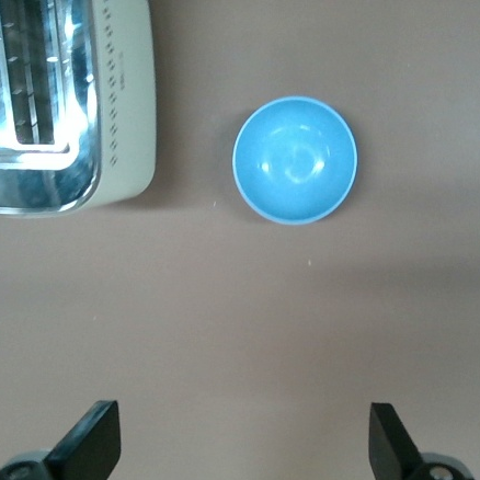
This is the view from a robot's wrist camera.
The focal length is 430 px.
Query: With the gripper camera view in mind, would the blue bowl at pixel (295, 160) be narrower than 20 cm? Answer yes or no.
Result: Yes
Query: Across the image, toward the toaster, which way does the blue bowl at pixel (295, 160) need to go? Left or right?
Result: Left
